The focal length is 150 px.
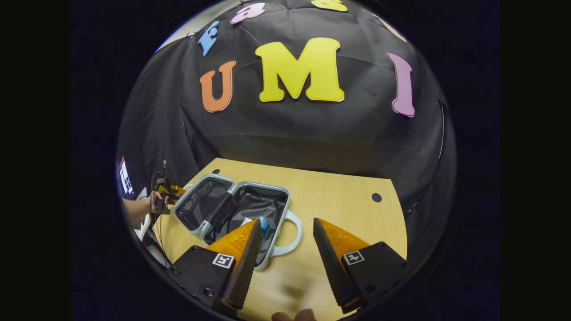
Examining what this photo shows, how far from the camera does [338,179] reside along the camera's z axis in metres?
0.641

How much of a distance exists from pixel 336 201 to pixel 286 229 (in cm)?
23.1

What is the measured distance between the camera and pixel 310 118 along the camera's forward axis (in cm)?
57.4

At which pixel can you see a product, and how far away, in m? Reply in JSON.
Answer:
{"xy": [265, 220], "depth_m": 0.431}

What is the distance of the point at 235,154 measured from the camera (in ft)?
2.587

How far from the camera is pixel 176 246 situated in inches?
13.56

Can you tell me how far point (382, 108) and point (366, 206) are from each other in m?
0.459

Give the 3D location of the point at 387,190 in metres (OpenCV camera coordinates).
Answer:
(0.480, 0.082, 0.541)

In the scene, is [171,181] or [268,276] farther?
[171,181]

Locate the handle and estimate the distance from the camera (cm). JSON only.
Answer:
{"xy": [290, 236], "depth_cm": 43.0}

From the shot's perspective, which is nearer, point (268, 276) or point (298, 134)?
point (268, 276)

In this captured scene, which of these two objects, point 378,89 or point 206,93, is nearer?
point 378,89

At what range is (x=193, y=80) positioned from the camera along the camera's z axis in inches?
19.22

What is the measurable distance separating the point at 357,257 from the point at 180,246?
20.93 inches

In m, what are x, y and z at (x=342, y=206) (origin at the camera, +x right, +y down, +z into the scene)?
(0.226, 0.139, 0.510)

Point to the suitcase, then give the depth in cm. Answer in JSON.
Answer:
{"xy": [232, 209], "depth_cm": 47.6}

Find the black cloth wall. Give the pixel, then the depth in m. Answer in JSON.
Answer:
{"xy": [303, 133], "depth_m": 0.626}

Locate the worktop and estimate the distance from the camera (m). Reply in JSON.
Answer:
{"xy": [339, 200], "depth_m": 0.538}

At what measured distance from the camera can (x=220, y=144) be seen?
74.2cm

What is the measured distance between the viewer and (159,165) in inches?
28.99

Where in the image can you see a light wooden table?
(357, 196)

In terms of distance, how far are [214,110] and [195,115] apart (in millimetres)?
121

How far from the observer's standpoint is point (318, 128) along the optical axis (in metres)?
0.590
